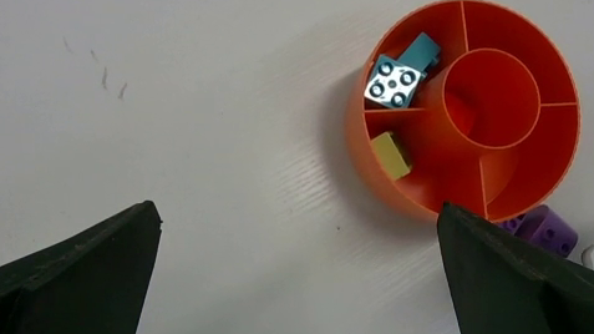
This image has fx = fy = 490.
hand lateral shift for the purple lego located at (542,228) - 18 cm right
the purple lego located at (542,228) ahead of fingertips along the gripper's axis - 11 cm
